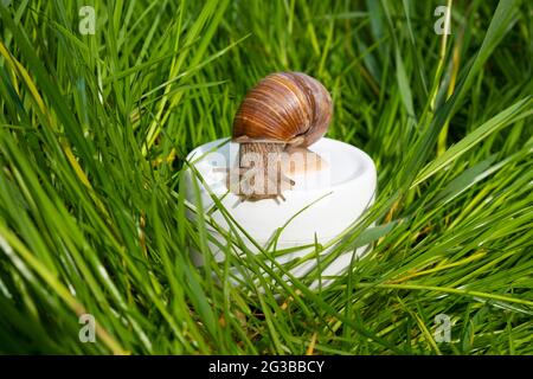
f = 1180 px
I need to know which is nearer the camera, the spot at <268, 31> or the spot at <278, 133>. The spot at <278, 133>.
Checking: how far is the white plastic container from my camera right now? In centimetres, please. Around 43.4 cm.
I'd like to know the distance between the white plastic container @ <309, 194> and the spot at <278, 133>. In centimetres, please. Around 2.8 cm.
